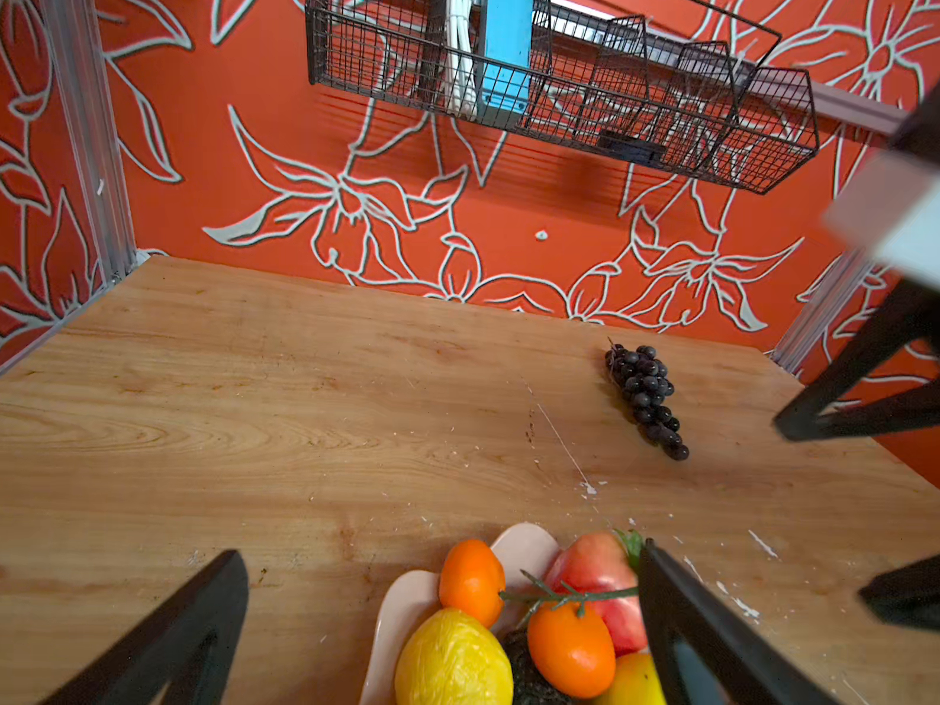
L/R offset from the jaws to the pale pink fruit bowl at x=527, y=549	right by 61 mm
the pale pink fruit bowl at x=527, y=549 approach depth from fingertips	120 mm
